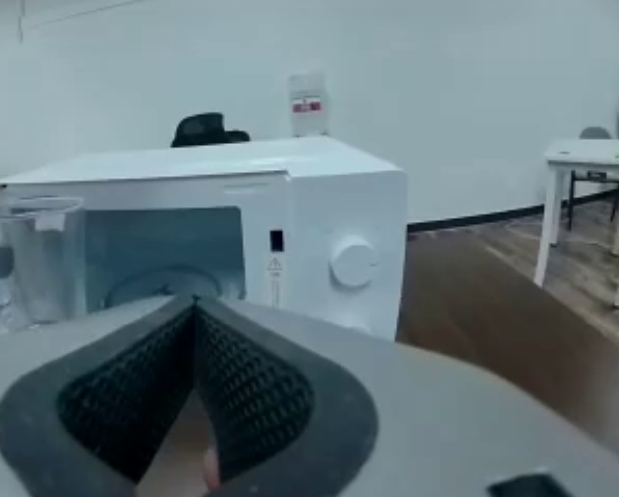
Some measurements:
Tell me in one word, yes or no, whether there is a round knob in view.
Yes
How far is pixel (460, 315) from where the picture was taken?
Looks like 53 cm.
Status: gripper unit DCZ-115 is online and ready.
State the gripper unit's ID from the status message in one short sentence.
The gripper unit's ID is DCZ-115.
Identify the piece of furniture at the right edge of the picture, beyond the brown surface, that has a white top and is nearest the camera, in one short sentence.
It is a white table.
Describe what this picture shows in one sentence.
A gripper with dark, textured fingers is in front of a white microwave on a brown surface, with a clear cup at the left and a white table in the background at the right.
